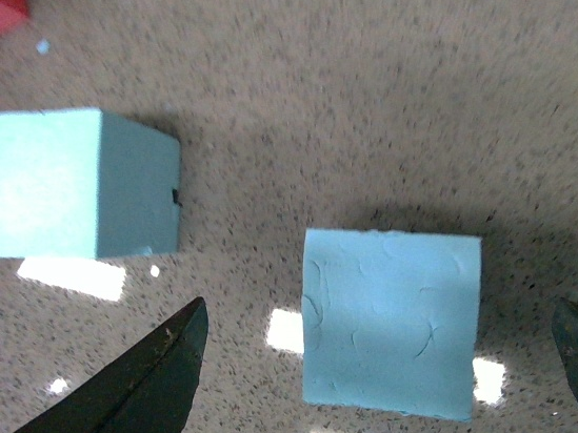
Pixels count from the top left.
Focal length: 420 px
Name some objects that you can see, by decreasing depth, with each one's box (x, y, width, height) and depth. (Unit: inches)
- light blue cube: [0, 108, 180, 149]; 6.5 in
- light blue cube: [302, 229, 179, 191]; 5.4 in

